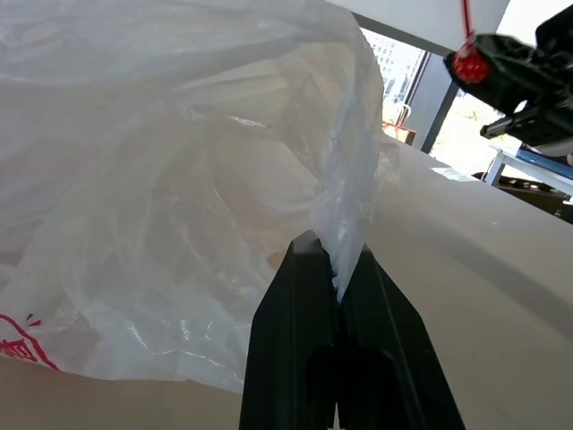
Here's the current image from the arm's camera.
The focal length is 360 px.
Can you tell if the point at (310, 293) is closer to the camera than the point at (156, 323)?
[a] No
[b] Yes
[b]
Can you tell if the point at (40, 363) is closer to the camera than the point at (324, 235)?
[a] Yes
[b] No
[b]
Can you tell if the point at (158, 356) is closer to the camera than the point at (295, 258)?
[a] Yes
[b] No
[b]
For this image, determine the depth of the point at (340, 219).
[a] 8 cm
[b] 5 cm
[c] 3 cm
[d] 2 cm
[a]
In three-dimensional space, how far apart are the point at (40, 363) and the point at (295, 258)?
[a] 8 cm
[b] 6 cm
[c] 12 cm
[c]
